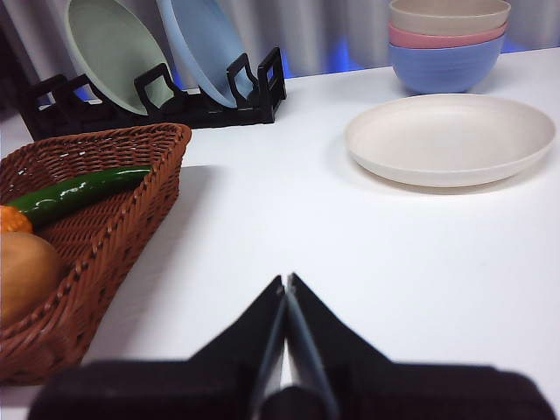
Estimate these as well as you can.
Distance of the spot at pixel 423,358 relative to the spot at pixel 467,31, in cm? 40.4 centimetres
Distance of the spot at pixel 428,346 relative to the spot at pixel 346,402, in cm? 19.2 centimetres
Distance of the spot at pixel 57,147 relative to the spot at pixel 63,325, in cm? 28.5 centimetres
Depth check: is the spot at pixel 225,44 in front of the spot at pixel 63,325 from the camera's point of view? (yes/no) no
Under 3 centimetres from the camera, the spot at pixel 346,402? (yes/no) no
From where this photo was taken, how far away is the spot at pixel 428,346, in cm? 22.9 centimetres
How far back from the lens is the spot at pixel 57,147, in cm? 43.0 centimetres
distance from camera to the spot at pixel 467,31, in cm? 46.7 centimetres
